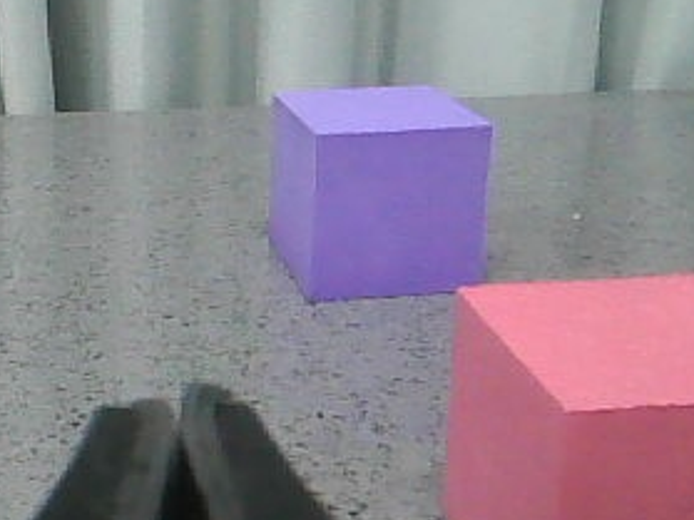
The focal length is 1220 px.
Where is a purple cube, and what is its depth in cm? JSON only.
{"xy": [381, 167], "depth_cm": 40.0}
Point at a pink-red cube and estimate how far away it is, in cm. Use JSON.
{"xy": [652, 449], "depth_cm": 22.6}
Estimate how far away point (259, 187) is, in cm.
53.2
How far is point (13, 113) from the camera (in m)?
0.659
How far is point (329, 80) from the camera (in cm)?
67.8
